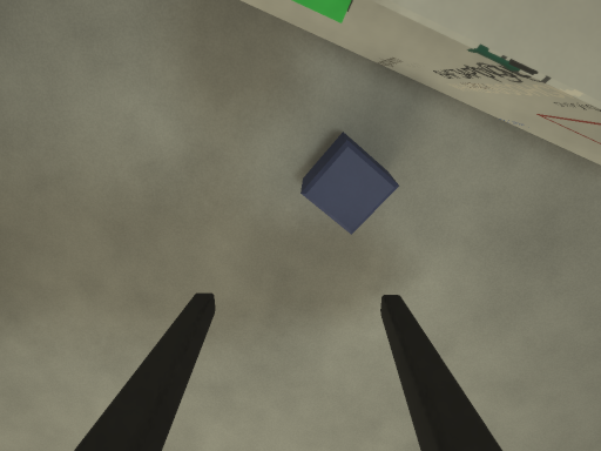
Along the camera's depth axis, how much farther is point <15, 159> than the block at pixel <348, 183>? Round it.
3 centimetres more distance.

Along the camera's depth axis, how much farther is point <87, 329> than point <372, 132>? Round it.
4 centimetres more distance.

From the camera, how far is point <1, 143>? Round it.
I'd estimate 15 centimetres.

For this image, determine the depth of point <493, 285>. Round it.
The depth is 16 centimetres.

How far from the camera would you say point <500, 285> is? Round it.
Close to 16 centimetres.

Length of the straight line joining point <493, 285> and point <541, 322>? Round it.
Somewhere around 3 centimetres.

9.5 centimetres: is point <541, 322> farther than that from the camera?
yes

